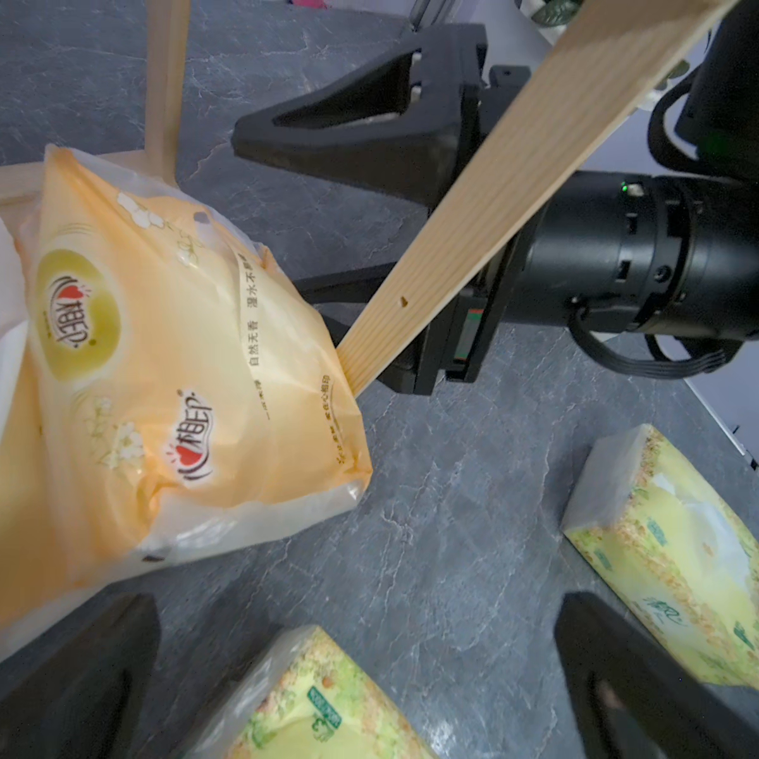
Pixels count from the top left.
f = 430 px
**from the fingertips, is the pale yellow-green tissue pack at pixel (654, 528) under 50 cm away**
yes

